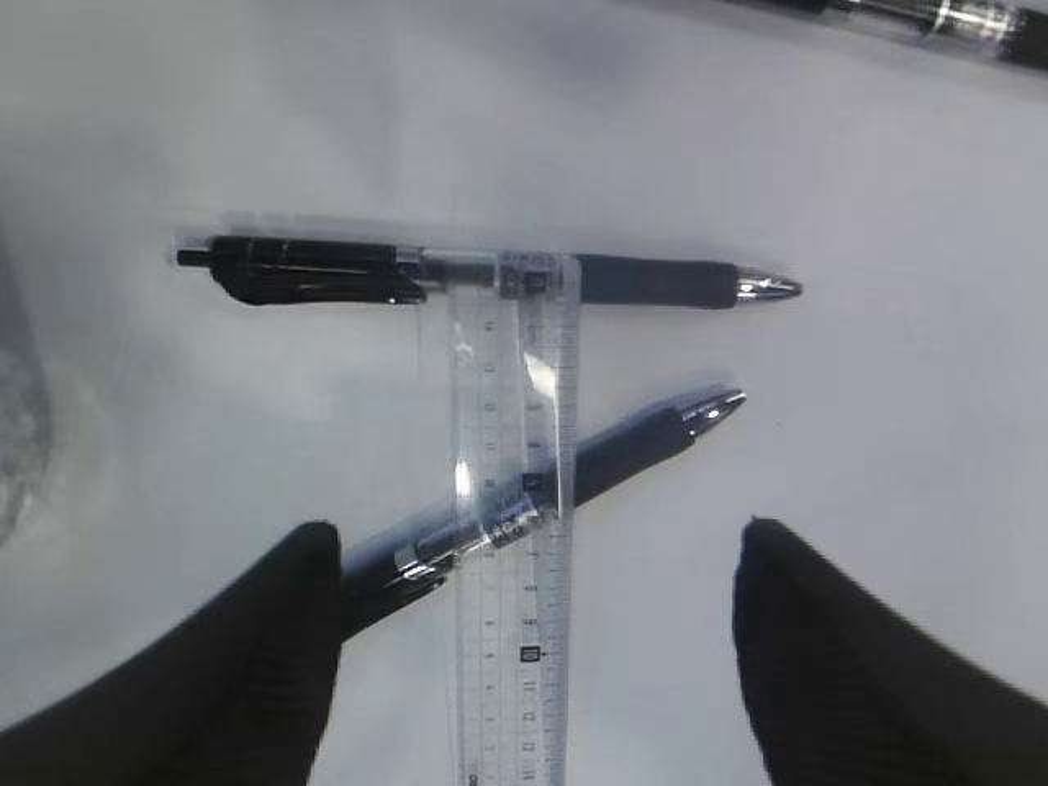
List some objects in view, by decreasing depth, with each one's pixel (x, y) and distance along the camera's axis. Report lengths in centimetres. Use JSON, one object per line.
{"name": "black pen", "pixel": [383, 575], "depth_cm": 20.9}
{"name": "clear plastic object", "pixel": [25, 433], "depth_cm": 20.5}
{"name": "clear plastic ruler", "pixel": [514, 370], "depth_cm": 20.2}
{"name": "black pen", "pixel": [252, 271], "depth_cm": 18.9}

